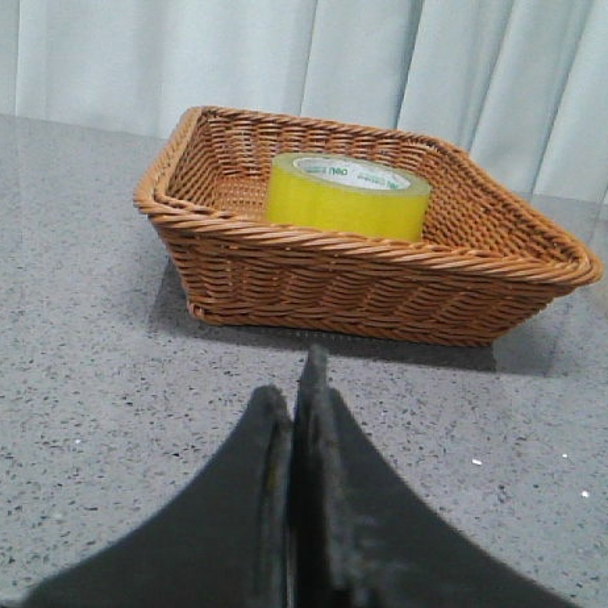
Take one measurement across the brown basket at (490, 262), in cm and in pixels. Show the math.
Physical size ≈ 23.1 cm
Edges: (137, 206), (596, 260)
Size in pixels = √((596 − 137)² + (260 − 206)²) = 462 px
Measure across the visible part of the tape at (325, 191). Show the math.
Physical size ≈ 10.4 cm
Edges: (269, 183), (426, 206)
Size in pixels = √((426 − 269)² + (206 − 183)²) = 159 px
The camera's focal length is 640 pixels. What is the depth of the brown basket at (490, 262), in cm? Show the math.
Depth = focal length × physical size / size in pixels = 640 × 23.1 / 462 = 32.0 cm
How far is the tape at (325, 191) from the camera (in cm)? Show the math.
Depth = focal length × physical size / size in pixels = 640 × 10.4 / 159 = 41.9 cm
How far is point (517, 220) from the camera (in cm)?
41.5
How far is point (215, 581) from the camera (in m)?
0.060
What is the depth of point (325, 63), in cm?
72.4
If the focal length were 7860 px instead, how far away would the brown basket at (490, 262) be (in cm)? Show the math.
Depth = focal length × physical size / size in pixels = 7860 × 23.1 / 462 = 393.0 cm
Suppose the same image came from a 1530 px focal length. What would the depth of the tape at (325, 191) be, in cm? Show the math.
Depth = focal length × physical size / size in pixels = 1530 × 10.4 / 159 = 100.1 cm
